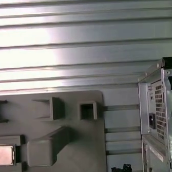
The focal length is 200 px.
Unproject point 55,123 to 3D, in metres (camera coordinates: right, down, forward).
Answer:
(-0.054, 0.068, 0.367)

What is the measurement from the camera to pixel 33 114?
37.2cm

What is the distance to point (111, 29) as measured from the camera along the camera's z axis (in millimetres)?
378

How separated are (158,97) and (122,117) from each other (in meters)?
0.101

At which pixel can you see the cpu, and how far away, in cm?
(4,155), 35.7 cm

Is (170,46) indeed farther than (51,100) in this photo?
Yes

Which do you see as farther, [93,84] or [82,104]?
[93,84]

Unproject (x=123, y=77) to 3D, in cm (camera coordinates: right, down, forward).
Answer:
(7.0, -1.5, 36.7)

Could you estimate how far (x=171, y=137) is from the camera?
187 mm

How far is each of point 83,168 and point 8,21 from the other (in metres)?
0.301

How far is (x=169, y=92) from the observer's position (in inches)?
7.51

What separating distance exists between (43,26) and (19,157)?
0.789 ft

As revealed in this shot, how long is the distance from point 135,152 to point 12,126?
0.226 metres

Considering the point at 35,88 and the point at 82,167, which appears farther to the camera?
the point at 35,88

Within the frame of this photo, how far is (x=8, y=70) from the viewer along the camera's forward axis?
393 millimetres

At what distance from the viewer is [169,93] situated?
0.625 ft

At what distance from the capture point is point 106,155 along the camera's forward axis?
0.357m

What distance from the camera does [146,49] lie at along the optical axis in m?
0.368
